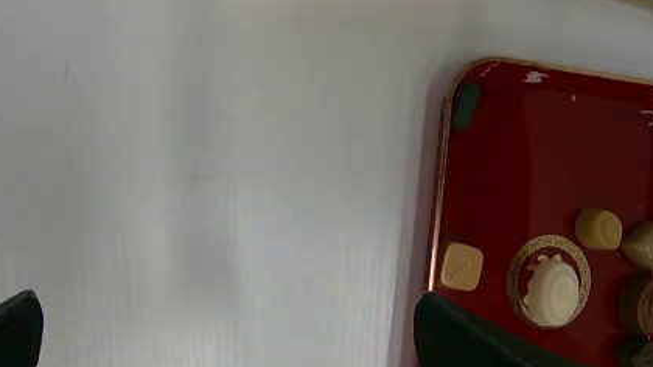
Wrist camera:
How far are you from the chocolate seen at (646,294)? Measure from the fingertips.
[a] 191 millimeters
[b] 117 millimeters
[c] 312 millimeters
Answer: c
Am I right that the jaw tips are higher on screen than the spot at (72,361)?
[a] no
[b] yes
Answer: b
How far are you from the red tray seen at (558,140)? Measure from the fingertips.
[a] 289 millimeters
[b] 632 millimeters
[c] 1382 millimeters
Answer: a
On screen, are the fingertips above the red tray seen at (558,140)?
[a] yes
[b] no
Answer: b
